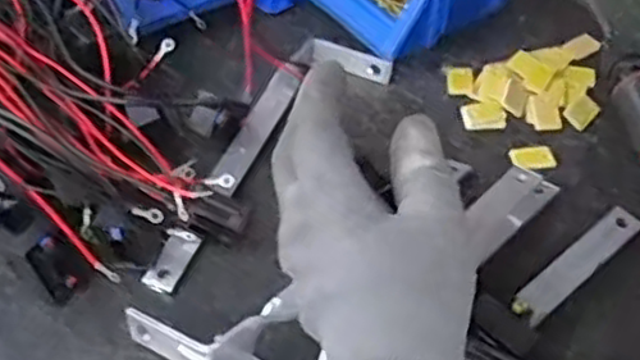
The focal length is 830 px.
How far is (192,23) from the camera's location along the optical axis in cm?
66.2

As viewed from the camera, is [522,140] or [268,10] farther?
[268,10]

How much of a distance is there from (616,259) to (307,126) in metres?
0.27

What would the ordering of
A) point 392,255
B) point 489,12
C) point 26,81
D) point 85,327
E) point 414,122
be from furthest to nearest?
point 489,12
point 26,81
point 85,327
point 414,122
point 392,255

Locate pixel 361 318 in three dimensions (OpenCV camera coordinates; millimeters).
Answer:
(16, 52, 315)

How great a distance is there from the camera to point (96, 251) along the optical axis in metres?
0.51

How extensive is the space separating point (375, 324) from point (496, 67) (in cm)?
39.3

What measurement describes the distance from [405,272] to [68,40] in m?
0.36

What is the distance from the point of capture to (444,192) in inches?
13.39

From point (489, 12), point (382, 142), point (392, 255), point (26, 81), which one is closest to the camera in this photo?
point (392, 255)

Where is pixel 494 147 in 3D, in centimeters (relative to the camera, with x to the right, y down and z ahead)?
(12.7, -2.3, 60.8)

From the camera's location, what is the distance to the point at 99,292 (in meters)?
0.51

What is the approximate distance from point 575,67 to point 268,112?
9.90 inches

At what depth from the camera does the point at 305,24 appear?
707mm

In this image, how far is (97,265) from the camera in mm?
494

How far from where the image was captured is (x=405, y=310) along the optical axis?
0.31 meters

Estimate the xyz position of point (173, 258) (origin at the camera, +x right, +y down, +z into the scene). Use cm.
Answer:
(-9.3, 4.9, 52.5)

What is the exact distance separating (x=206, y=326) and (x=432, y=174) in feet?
0.70

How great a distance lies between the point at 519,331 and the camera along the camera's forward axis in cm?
47.1

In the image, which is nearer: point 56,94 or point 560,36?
point 56,94

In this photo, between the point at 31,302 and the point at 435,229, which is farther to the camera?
the point at 31,302

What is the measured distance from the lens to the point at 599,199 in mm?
571

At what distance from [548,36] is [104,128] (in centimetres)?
37.2
